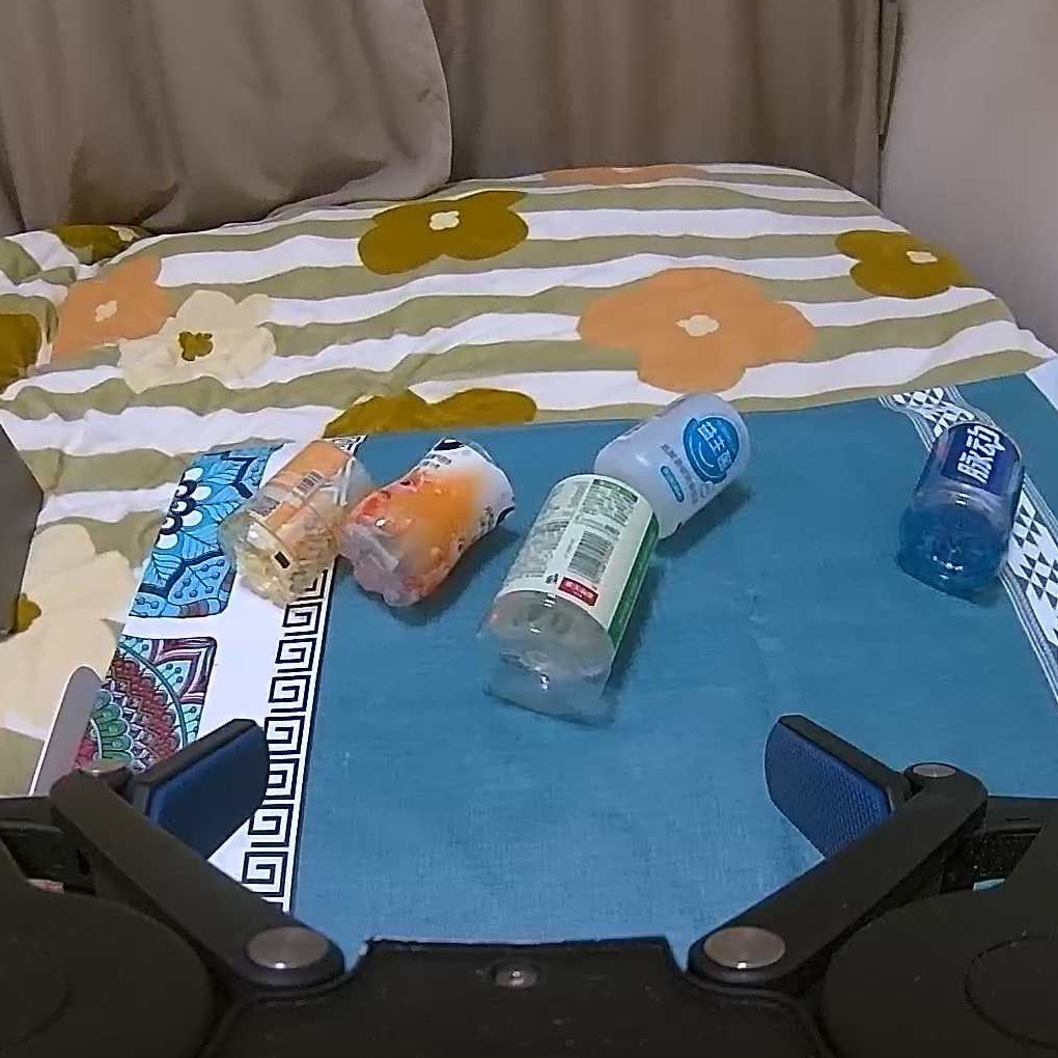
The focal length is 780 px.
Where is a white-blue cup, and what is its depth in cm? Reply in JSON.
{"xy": [677, 457], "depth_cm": 40.0}
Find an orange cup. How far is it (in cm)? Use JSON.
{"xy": [424, 520], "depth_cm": 39.0}
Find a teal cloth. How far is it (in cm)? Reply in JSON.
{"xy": [739, 659], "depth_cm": 37.7}
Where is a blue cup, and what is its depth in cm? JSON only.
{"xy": [959, 500], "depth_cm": 35.7}
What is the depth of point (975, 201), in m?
1.058
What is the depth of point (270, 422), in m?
0.869
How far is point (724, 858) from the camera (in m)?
0.307
